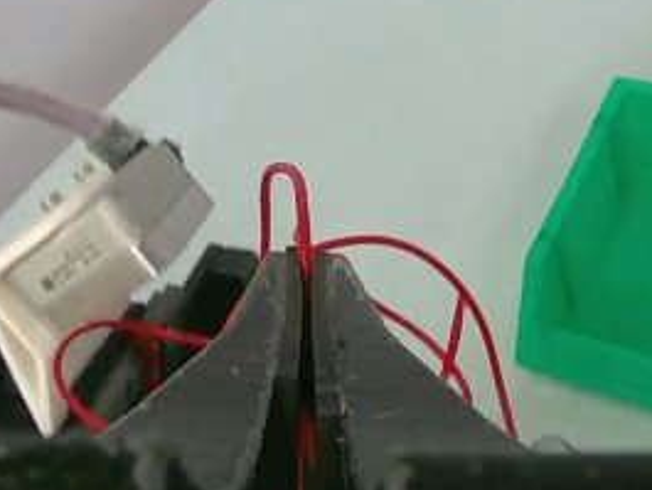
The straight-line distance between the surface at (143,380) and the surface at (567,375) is 0.322 m.
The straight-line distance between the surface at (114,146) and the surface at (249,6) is 0.679 m.
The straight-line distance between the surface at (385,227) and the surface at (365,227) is 0.015 m.
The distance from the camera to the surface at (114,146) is 0.242 m.
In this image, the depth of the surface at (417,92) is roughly 0.752 m.
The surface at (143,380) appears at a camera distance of 0.277 m.
